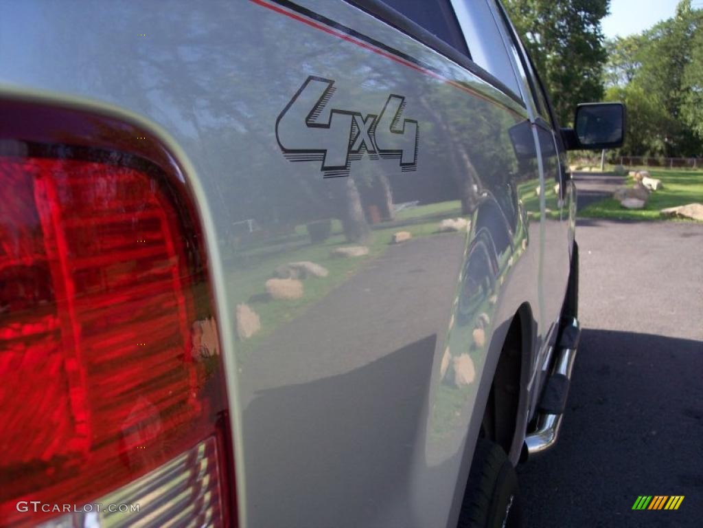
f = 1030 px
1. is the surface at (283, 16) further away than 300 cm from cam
No
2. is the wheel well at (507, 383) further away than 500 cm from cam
No
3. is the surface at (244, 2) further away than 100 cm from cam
Yes
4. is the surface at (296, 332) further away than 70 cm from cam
Yes
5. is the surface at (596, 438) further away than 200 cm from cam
Yes
